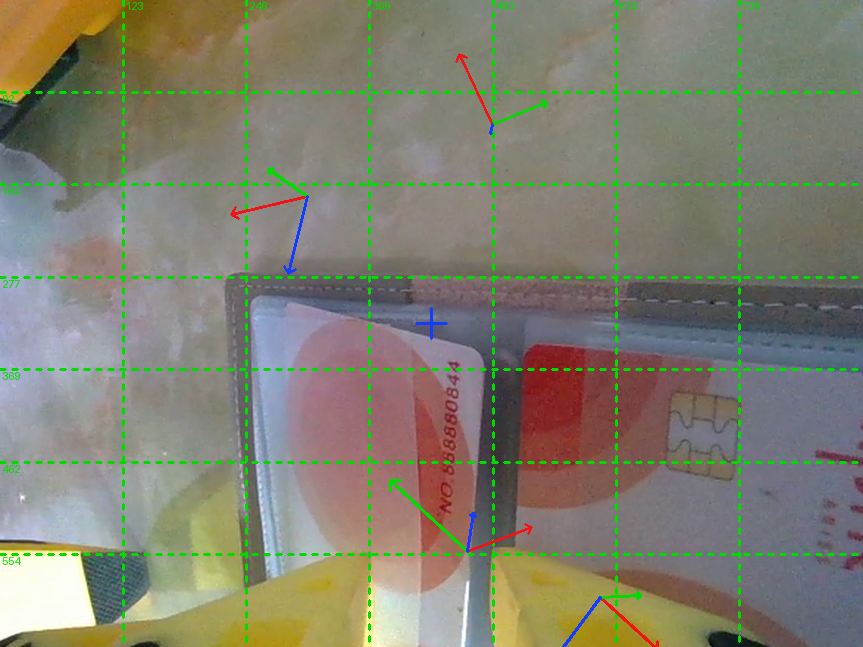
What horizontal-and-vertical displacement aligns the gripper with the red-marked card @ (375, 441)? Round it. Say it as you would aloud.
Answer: left one centimetre / up one centimetre
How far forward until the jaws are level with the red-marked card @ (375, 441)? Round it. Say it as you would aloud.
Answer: three centimetres
